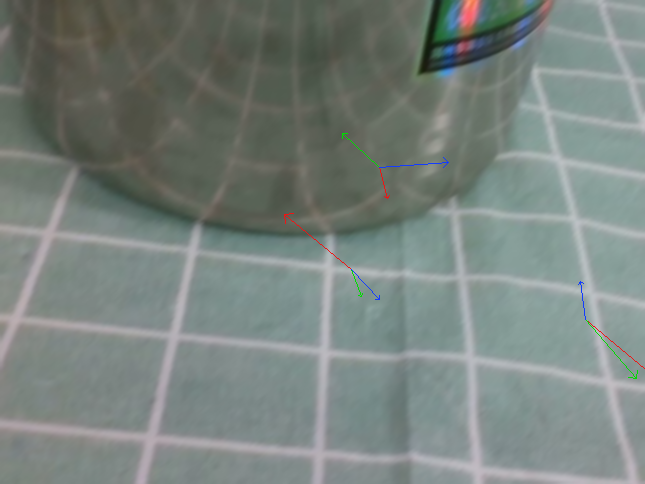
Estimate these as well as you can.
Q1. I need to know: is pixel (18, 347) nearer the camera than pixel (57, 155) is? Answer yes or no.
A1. yes

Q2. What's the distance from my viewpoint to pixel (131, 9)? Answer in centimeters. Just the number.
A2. 29.4

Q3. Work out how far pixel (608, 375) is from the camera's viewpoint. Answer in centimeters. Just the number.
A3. 31.3

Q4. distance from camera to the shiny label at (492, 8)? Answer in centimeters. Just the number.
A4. 30.8

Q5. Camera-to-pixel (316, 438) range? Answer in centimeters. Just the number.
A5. 28.0

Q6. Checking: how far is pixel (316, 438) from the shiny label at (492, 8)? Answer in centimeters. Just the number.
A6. 14.6

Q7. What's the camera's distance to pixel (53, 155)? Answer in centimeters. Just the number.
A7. 35.2

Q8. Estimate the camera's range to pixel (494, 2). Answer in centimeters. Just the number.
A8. 30.6

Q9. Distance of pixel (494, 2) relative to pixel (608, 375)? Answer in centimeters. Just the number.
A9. 12.7

